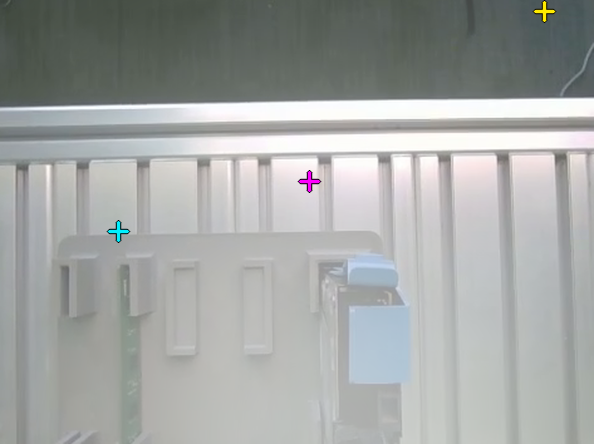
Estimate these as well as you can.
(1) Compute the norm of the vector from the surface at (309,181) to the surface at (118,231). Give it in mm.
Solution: 128
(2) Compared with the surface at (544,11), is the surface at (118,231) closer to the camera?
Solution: Yes.
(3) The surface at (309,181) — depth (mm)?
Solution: 327
